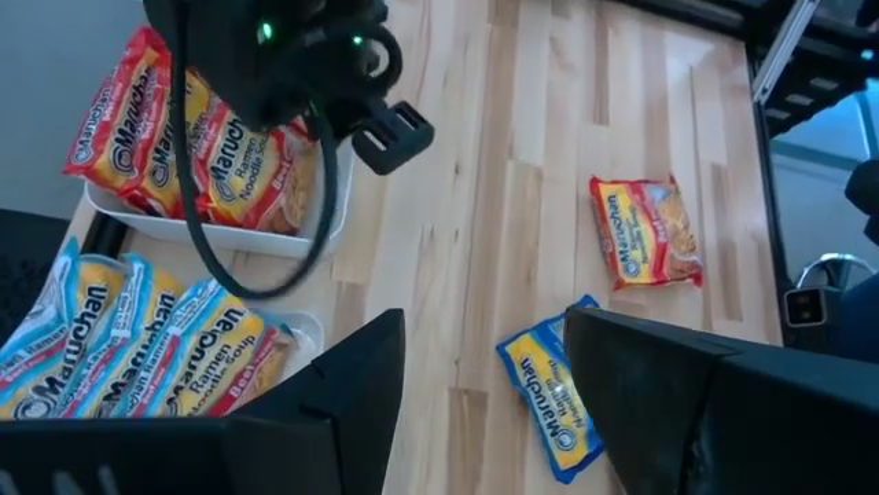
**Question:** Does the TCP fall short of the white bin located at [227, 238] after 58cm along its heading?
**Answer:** No.

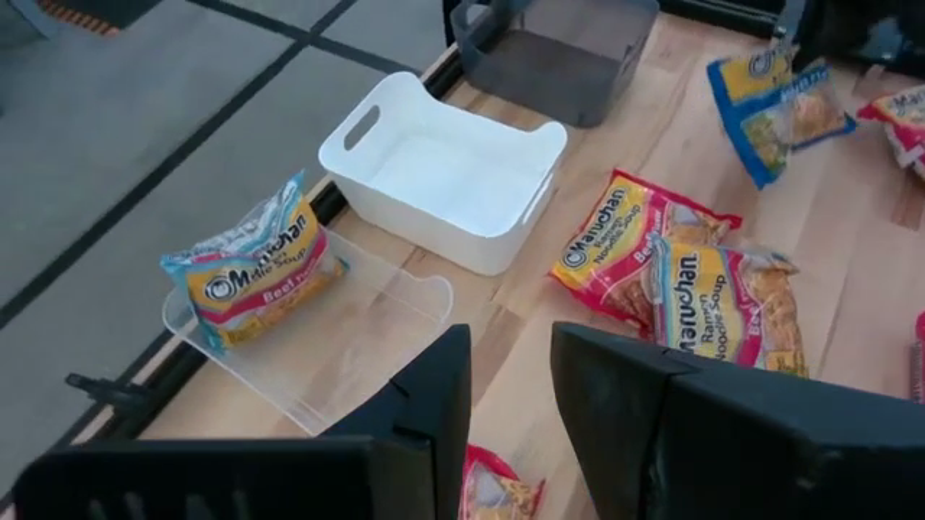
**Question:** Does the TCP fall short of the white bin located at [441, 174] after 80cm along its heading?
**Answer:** No.

